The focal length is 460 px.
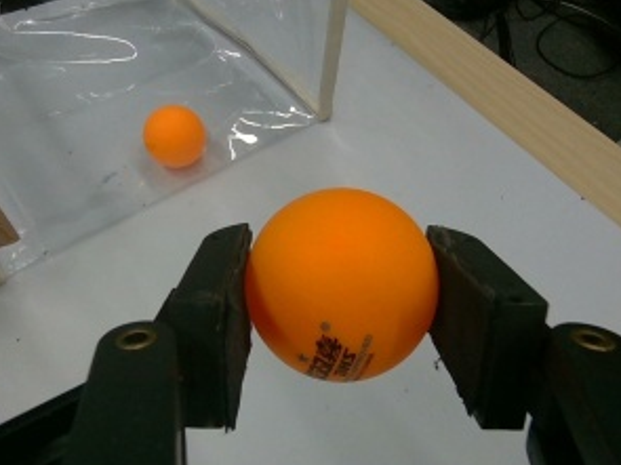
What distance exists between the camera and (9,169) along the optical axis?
30.0cm

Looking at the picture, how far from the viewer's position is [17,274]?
26.3cm

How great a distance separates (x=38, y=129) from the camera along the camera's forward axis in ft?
1.045

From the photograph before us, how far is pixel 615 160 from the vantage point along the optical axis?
0.379 meters

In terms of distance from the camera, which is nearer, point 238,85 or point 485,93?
point 238,85

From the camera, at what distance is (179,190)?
0.302m

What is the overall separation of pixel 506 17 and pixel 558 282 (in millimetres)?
1523

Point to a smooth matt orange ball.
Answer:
[339, 285]

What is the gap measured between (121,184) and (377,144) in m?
0.182

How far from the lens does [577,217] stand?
0.319 meters

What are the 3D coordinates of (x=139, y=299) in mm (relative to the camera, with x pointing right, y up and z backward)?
(-98, -39, -261)

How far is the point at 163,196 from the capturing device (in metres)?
0.299

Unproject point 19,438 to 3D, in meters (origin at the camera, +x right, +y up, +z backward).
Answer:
(-0.039, -0.027, -0.059)

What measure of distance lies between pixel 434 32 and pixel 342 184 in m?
0.232

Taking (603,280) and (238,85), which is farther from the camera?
(238,85)

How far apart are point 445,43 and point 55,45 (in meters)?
0.345

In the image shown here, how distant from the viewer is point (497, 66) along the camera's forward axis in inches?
16.96

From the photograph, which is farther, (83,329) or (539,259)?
(539,259)
